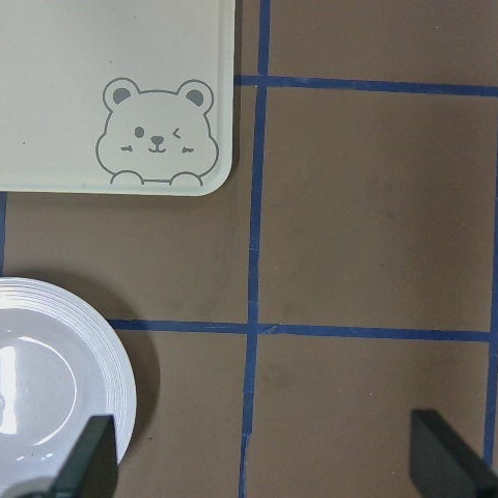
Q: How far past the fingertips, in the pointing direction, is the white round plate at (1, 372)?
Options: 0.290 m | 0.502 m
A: 0.290 m
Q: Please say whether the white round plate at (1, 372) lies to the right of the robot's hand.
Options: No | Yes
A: No
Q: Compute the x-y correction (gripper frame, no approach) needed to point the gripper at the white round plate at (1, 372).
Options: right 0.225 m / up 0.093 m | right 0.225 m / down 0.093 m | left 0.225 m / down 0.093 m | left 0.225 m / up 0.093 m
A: left 0.225 m / down 0.093 m
